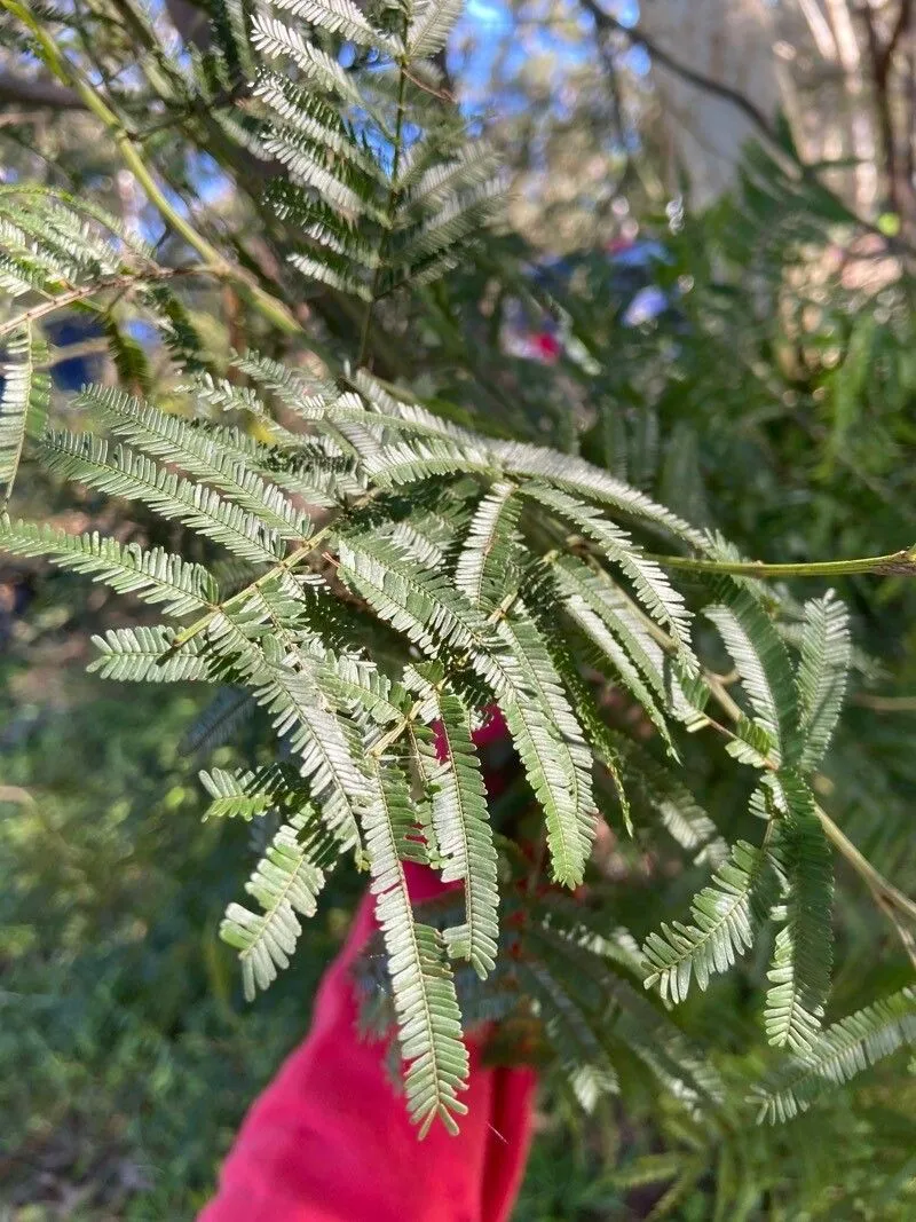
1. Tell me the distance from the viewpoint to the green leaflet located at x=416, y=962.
0.146 m
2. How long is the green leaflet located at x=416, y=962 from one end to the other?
0.054 m
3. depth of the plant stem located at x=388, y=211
0.200 m
